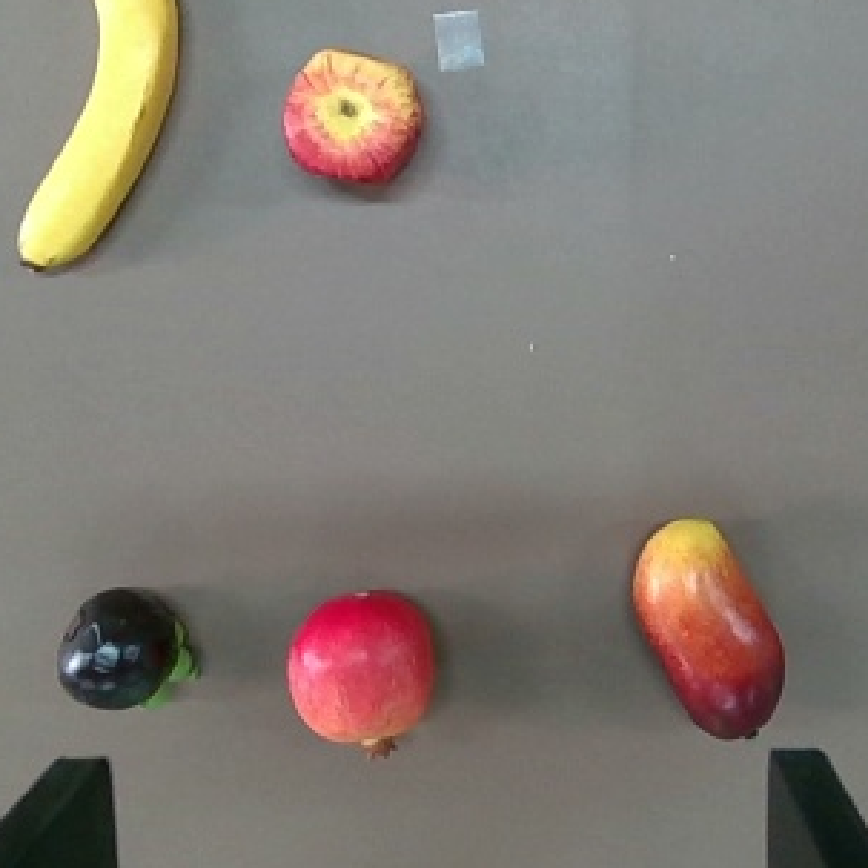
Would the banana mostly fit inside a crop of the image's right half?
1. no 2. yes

1

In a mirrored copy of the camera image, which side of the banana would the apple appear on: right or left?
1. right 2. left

2

